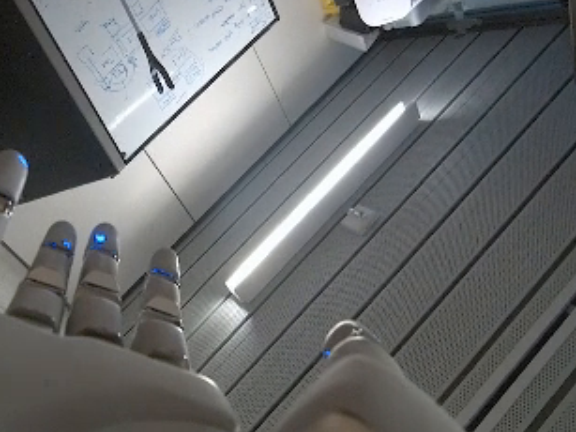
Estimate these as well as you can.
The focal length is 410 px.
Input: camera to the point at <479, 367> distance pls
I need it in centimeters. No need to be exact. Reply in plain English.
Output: Looking through the camera, the point at <479, 367> is about 144 cm away.
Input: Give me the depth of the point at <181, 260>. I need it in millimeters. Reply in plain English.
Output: Along the camera's viewing axis, the point at <181, 260> is 2372 mm out.
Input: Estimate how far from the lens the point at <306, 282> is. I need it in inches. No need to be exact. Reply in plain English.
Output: Seen from the camera, the point at <306, 282> lies at a depth of 75 in.
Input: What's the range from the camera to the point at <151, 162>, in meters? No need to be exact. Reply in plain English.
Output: In camera coordinates, the point at <151, 162> has a depth of 2.27 m.
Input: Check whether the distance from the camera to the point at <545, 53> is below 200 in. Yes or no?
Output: Yes.
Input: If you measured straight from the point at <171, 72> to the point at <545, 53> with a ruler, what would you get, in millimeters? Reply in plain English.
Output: The point at <171, 72> and the point at <545, 53> sit about 1705 mm from each other.
